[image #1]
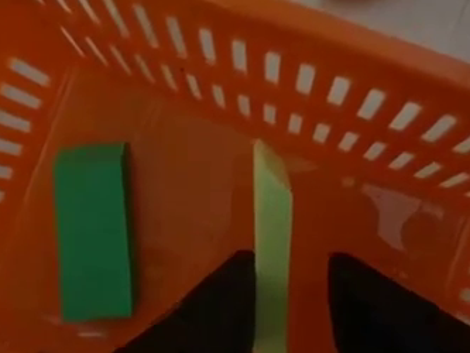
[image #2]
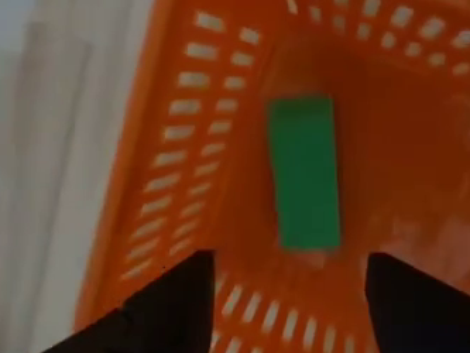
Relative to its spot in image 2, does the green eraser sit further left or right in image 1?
left

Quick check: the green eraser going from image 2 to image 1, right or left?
left

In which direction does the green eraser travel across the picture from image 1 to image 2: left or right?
right

